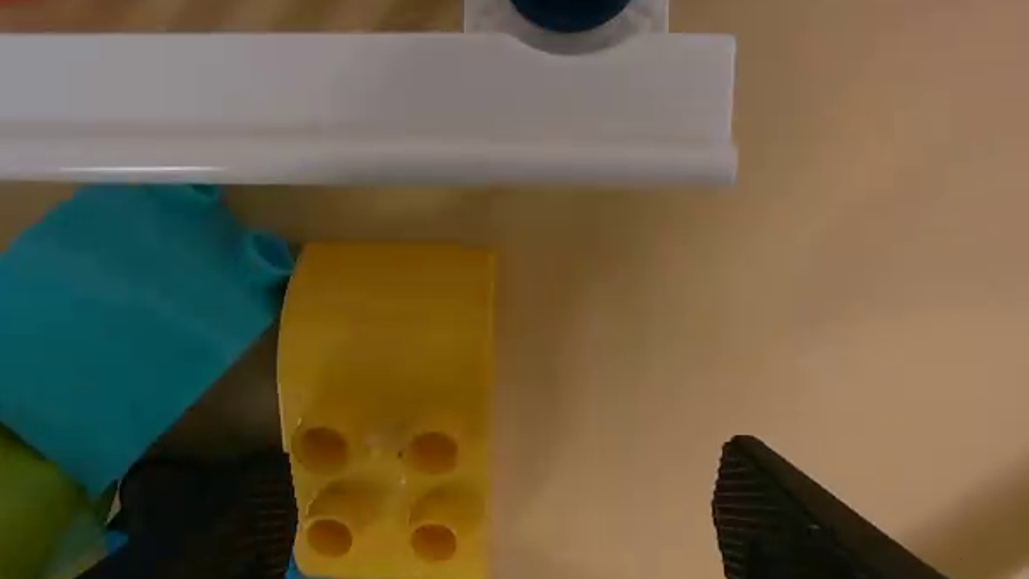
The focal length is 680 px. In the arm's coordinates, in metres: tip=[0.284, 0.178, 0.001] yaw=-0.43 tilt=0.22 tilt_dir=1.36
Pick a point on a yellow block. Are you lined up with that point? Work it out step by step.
Yellow block: at (387, 323)
Spot straight below the gripper: (513, 388)
Offset right in the picture ≈ -0.018 m
Offset up in the picture ≈ 0.019 m
Picture right, in the arm's axes = (cos(yaw), sin(yaw)) = (cos(-0.43), sin(-0.43)) = (0.909, -0.417)
Picture up, in the arm's axes = (-sin(yaw), cos(yaw)) = (0.417, 0.909)
Move = offset right × picture right + offset up × picture up = -0.018 × (0.909, -0.417) + 0.019 × (0.417, 0.909) = (-0.008, 0.025) m
New position = tip + move = (0.284, 0.178) + (-0.008, 0.025) = (0.276, 0.203) m
Distance to move = √((-0.008)² + 0.025²) = 0.026 m
Lined up (within 0.02 m)? 0.026 ≥ 0.02, so no
